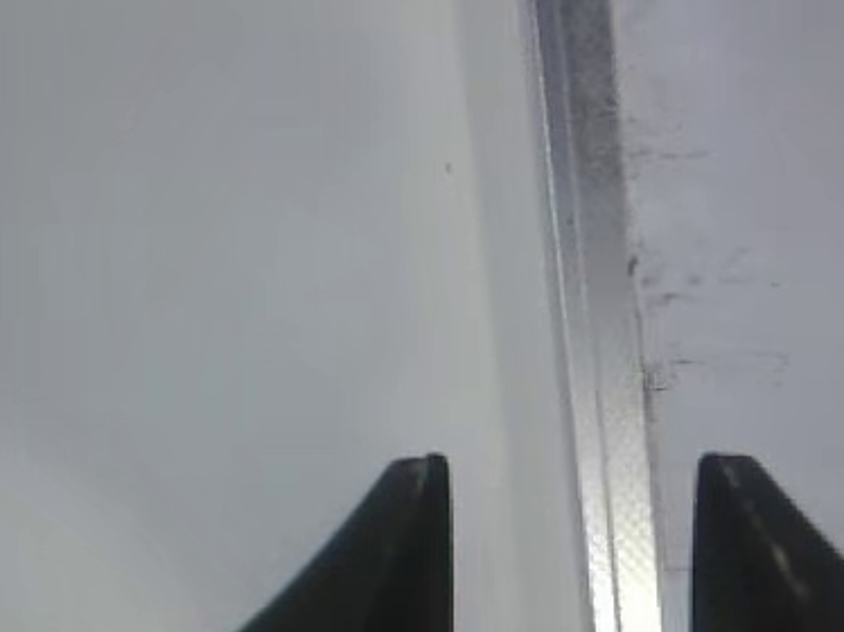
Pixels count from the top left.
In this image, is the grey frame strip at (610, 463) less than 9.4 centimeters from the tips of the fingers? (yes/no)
No.

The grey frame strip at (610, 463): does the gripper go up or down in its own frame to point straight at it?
Down.

